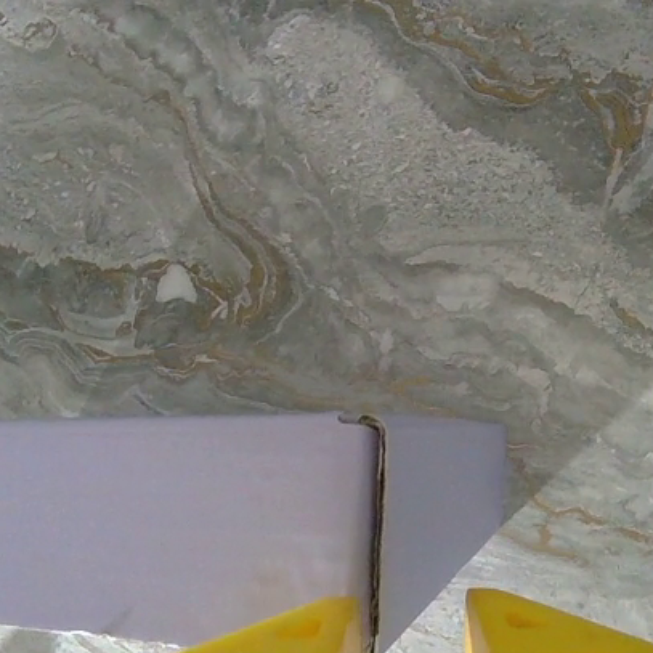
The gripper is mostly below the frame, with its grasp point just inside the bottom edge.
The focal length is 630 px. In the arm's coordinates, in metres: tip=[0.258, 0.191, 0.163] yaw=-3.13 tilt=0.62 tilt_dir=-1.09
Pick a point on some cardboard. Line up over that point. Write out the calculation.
Cardboard: pixel (177, 530)
Where the gripper would land: (534, 519)
Gap right in the image ≈ -0.046 m
Gap up in the image ≈ 0.013 m
Image right, in the arm's axes = (cos(yaw), sin(yaw)) = (cos(-3.13), sin(-3.13)) = (-1.000, -0.012)
Image up, in the arm's axes = (-sin(yaw), cos(yaw)) = (0.012, -1.000)
Move = gap right * image right + gap up * image up = -0.046 * (-1.000, -0.012) + 0.013 * (0.012, -1.000) = (0.046, -0.012) m
Goal = tip + move = (0.258, 0.191) + (0.046, -0.012) = (0.304, 0.179) m
Distance to move = sqrt(0.046^2 + (-0.012)^2) = 0.048 m
Lined up already (within 0.02 m)? 0.048 >= 0.02, so no
